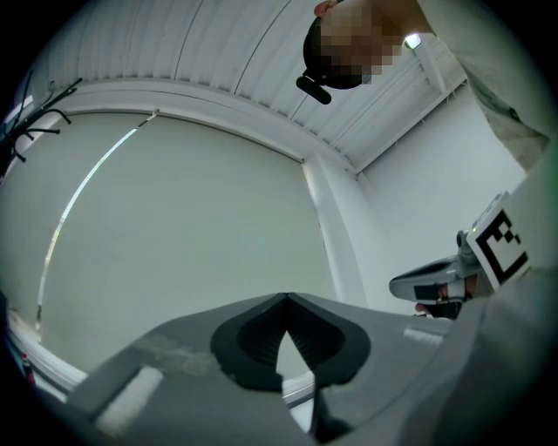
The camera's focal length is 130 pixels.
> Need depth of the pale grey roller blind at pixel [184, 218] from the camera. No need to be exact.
56 cm.
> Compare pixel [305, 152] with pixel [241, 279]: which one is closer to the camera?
Pixel [241, 279].
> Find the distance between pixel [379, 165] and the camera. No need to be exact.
153 cm.
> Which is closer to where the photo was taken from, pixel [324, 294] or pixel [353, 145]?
Pixel [324, 294].
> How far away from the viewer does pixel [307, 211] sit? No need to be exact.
108 cm.
